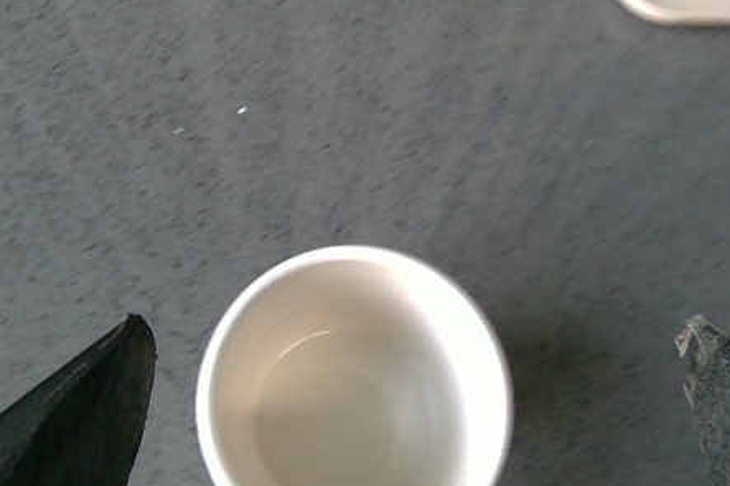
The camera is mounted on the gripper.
Work out how far left or right the mug is from the claw. A rough figure will do.
Answer:
left by 9 mm
With 60 mm more along my pointing direction, would I still be short of the mug?
(A) No (B) Yes
Answer:
(B)
